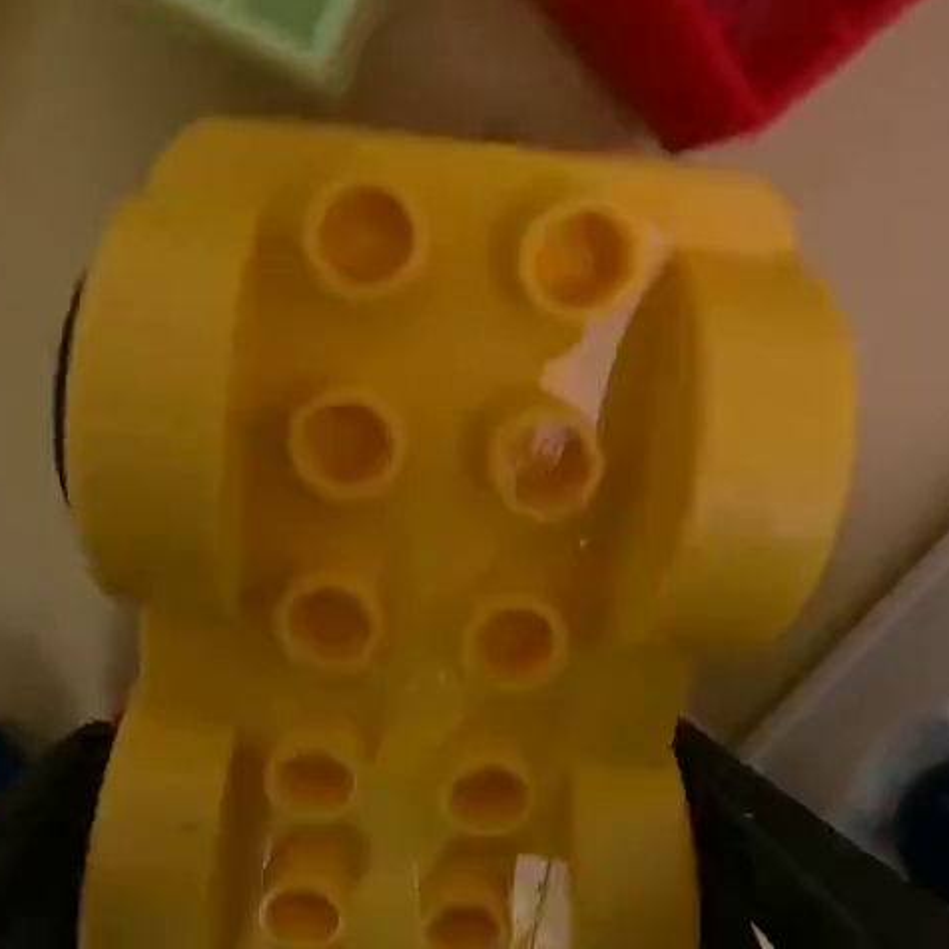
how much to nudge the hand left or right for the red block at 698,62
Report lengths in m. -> right: 0.024
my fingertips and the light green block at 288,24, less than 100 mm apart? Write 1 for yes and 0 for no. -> 1
